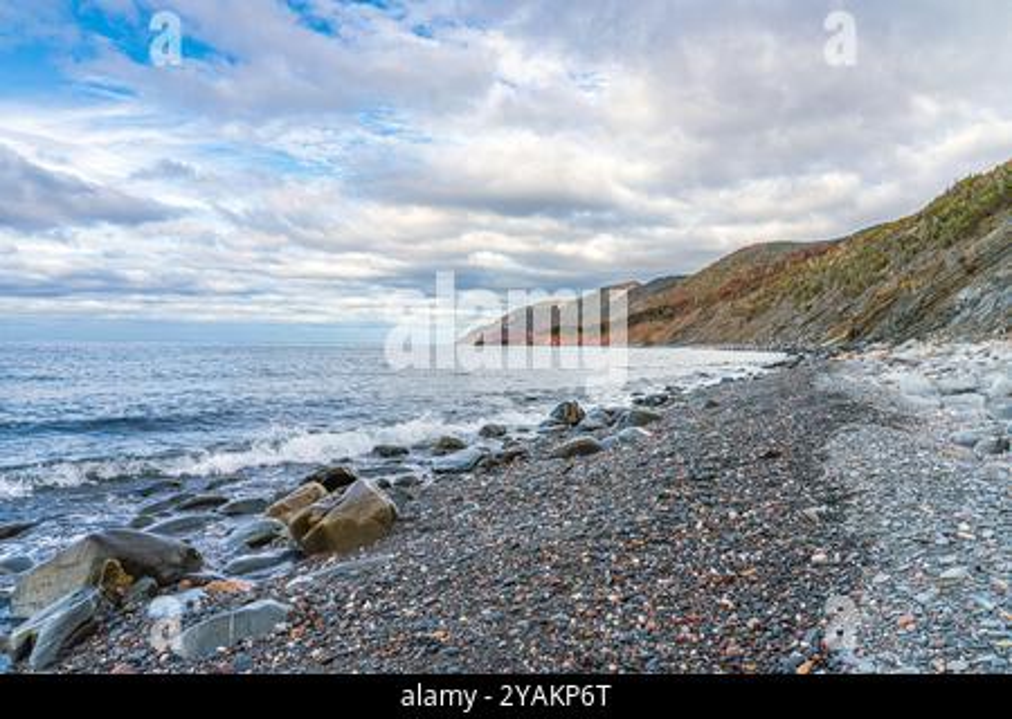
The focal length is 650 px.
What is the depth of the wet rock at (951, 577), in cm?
486.1
